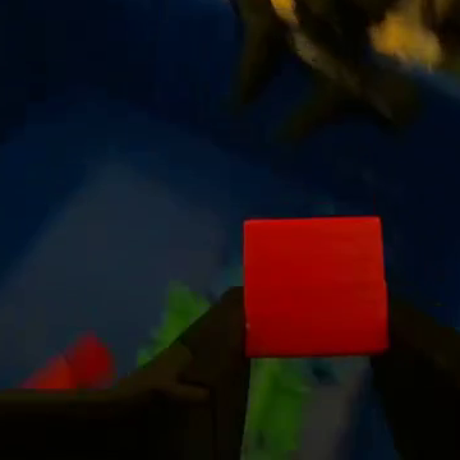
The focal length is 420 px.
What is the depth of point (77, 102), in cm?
55.3
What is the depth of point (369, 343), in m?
0.082
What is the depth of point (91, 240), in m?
0.470
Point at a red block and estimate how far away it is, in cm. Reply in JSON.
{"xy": [314, 257], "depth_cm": 8.5}
